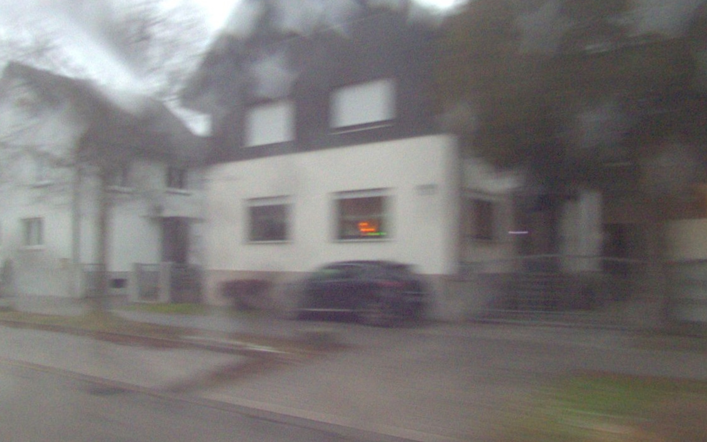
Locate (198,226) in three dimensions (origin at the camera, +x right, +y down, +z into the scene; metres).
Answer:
(-7.01, 0.26, 27.74)

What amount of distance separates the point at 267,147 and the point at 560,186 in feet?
26.6

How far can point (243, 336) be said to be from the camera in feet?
41.6

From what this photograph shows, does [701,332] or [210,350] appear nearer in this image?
[210,350]

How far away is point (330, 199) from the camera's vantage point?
17.2m

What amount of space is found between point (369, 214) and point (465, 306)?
3656mm

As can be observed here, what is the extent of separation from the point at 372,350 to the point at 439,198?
5.76 meters

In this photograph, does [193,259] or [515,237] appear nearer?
[515,237]

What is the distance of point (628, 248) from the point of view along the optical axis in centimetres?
2698

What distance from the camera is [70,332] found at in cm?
1254

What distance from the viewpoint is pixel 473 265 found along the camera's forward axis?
15106mm

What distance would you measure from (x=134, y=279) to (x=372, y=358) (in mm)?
13880

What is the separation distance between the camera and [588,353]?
10.6m

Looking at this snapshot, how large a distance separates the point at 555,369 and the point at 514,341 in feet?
10.3

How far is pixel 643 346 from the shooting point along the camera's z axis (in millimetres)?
12069

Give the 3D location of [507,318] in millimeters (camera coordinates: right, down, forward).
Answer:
(3392, 2130, 14757)

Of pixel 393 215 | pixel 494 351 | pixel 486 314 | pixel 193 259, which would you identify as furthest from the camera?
pixel 193 259

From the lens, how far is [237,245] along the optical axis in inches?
745

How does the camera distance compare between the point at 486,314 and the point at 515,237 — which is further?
the point at 515,237

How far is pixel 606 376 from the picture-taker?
8611 mm

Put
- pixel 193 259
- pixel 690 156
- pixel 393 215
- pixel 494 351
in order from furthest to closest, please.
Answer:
pixel 193 259 → pixel 393 215 → pixel 690 156 → pixel 494 351

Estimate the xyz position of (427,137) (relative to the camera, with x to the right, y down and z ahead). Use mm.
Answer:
(1745, -1981, 15861)

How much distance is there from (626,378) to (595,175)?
24.2 ft
